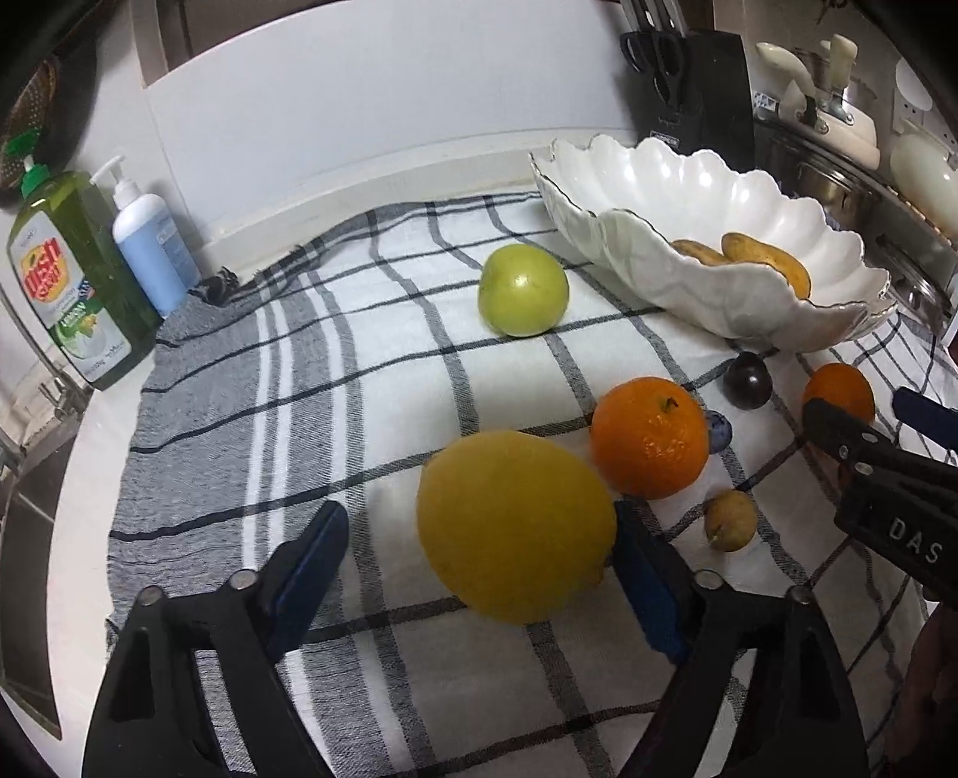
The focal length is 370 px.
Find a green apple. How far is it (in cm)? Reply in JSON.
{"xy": [524, 287], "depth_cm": 16.7}
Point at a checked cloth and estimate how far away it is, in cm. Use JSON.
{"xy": [357, 355], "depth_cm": 20.2}
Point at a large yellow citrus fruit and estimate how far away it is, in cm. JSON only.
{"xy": [517, 519], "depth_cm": 8.6}
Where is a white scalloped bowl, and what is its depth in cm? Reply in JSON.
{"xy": [617, 201], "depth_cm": 27.3}
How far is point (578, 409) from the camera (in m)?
0.164
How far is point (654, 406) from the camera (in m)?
0.116
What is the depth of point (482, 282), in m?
0.177
